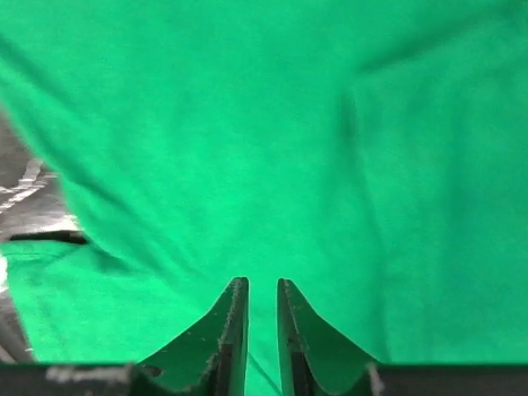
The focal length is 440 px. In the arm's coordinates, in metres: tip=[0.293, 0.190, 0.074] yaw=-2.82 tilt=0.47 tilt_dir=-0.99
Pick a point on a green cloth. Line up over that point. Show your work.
Green cloth: pixel (387, 131)
Where the gripper would land: (281, 213)
Error right in the picture ≈ 0.045 m
Error up in the picture ≈ 0.040 m
Picture right, in the arm's axes = (cos(yaw), sin(yaw)) = (cos(-2.82), sin(-2.82)) = (-0.949, -0.316)
Picture up, in the arm's axes = (-sin(yaw), cos(yaw)) = (0.316, -0.949)
Move = error right · picture right + error up · picture up = 0.045 · (-0.949, -0.316) + 0.040 · (0.316, -0.949) = (-0.030, -0.052) m
Target = tip + move = (0.293, 0.190) + (-0.030, -0.052) = (0.263, 0.138) m
Length of the move = √((-0.030)² + (-0.052)²) = 0.060 m
Lined up already (within 0.02 m)? 0.060 ≥ 0.02, so no
